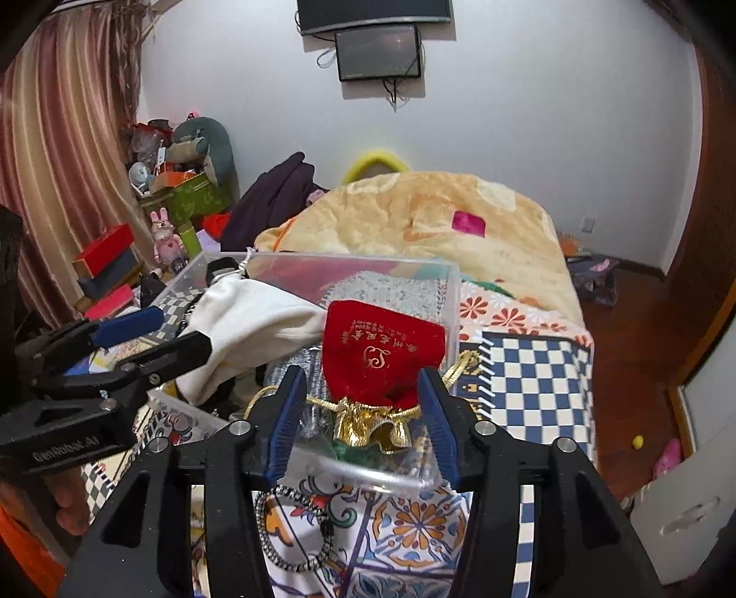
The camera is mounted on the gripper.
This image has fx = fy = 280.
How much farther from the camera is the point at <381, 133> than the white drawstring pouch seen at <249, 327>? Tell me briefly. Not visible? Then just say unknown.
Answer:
About 1105 millimeters further away.
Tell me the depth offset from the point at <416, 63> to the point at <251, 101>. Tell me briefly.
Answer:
319 millimeters farther.
